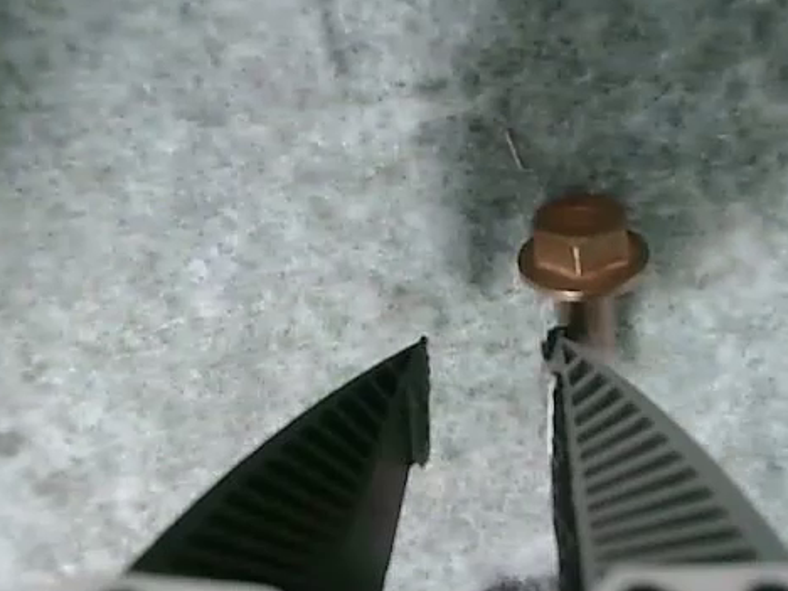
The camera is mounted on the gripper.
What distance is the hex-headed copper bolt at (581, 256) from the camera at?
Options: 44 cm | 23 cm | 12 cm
12 cm
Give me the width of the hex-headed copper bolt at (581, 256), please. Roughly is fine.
2 cm
